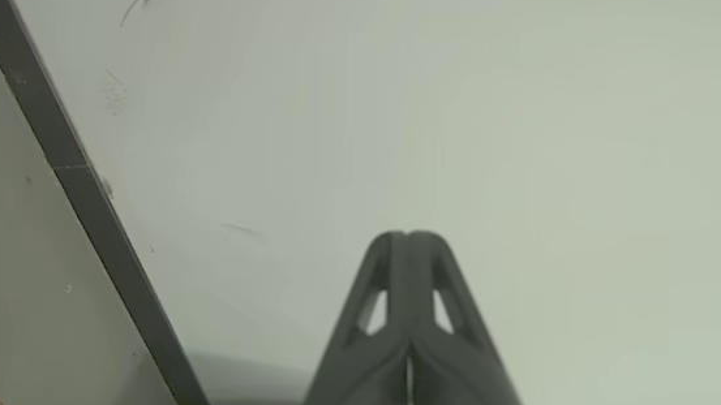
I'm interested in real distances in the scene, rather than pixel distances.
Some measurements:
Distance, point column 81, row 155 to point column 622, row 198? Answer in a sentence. As the crow flies, point column 81, row 155 to point column 622, row 198 is 54.8 centimeters.
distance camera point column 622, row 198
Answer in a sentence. The distance between the lens and point column 622, row 198 is 60.3 centimeters.
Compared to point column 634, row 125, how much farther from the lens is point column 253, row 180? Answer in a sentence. With point column 634, row 125 set to zero depth, point column 253, row 180 sits at 11.6 centimeters.
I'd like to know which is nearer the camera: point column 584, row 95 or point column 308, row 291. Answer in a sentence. Depth-wise, of point column 584, row 95 and point column 308, row 291, the nearer is point column 584, row 95.
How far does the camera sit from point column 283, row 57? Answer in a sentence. The camera is separated from point column 283, row 57 by 58.1 centimeters.
